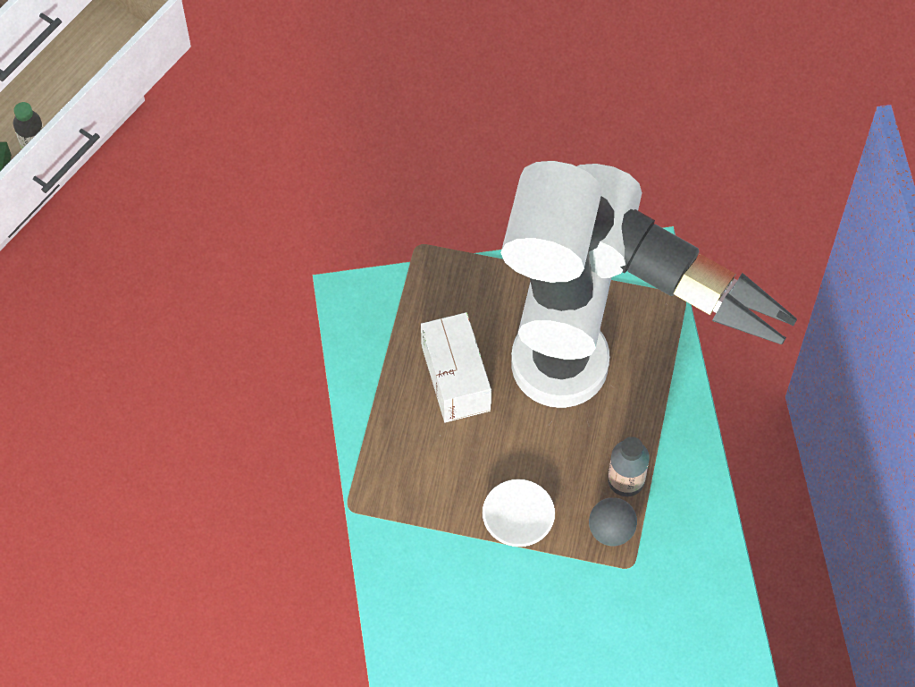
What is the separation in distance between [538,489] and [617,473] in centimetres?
11.6

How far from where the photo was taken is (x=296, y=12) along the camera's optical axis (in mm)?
4223

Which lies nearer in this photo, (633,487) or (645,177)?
(633,487)

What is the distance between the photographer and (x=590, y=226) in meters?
2.70

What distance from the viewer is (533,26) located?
420.6cm

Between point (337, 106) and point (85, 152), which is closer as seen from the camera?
point (85, 152)

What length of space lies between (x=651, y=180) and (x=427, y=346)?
115.7 cm

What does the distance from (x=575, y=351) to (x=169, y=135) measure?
145.0cm

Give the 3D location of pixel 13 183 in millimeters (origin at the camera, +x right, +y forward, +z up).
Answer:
(-738, 3530, 265)

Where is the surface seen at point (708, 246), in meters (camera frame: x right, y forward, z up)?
(0.470, 3.980, 0.182)

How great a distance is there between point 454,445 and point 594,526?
9.63 inches

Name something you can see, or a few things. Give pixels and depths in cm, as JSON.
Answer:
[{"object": "ball", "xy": [613, 521], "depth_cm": 289.8}, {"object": "bowl", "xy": [518, 513], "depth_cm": 296.9}]

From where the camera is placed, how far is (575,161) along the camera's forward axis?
4065 mm

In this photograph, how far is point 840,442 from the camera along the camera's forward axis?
3472 mm

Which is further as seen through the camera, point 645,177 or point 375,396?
point 645,177

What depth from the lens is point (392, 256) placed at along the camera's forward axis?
3.97 m

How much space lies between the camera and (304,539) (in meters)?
3.72

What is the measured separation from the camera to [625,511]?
2.91 metres
